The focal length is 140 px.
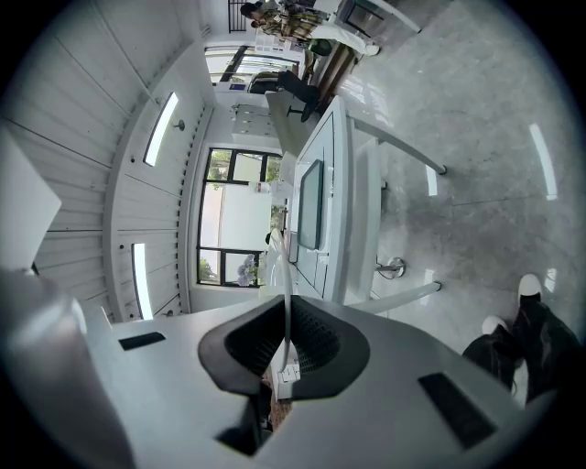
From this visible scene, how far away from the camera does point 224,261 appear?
327.2 cm

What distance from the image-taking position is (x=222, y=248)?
10.625ft

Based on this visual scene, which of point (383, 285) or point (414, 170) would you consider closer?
point (414, 170)

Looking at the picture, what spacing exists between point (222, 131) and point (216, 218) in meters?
2.24

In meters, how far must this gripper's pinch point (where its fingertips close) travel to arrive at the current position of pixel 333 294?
0.32

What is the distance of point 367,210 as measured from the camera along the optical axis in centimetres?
50.1

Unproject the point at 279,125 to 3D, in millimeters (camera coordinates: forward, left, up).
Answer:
(2517, 238, 2217)

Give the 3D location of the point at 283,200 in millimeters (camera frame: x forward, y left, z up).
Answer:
(3551, 199, 802)

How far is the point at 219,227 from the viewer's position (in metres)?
3.23

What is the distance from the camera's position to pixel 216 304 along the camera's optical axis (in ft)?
9.68

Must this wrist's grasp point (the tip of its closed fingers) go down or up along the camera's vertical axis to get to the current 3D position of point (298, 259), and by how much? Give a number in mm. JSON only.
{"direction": "down", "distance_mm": 97}

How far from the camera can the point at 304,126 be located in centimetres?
239.7

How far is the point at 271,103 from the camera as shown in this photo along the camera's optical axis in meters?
2.45

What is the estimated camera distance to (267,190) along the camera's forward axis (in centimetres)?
282.2

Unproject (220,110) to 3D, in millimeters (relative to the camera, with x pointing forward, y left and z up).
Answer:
(2795, 1911, 3258)

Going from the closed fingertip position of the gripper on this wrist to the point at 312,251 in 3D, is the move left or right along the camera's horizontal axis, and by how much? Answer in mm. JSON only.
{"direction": "right", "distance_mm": 91}

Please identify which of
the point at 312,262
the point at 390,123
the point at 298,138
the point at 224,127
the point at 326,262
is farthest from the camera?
the point at 224,127

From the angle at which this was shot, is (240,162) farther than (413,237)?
Yes

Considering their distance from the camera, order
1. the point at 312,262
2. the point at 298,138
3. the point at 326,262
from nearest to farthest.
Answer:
the point at 326,262
the point at 312,262
the point at 298,138

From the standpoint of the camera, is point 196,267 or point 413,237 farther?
point 196,267

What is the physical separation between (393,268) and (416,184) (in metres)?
0.63

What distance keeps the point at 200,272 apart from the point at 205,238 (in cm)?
91.0

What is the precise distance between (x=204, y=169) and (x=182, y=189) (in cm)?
77.9

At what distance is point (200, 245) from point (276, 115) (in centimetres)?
352.8

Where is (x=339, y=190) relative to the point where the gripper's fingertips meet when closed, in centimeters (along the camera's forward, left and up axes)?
(26.2, -14.2, 16.5)

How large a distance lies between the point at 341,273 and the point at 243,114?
12.287 feet

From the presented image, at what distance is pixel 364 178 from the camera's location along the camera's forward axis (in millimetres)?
519
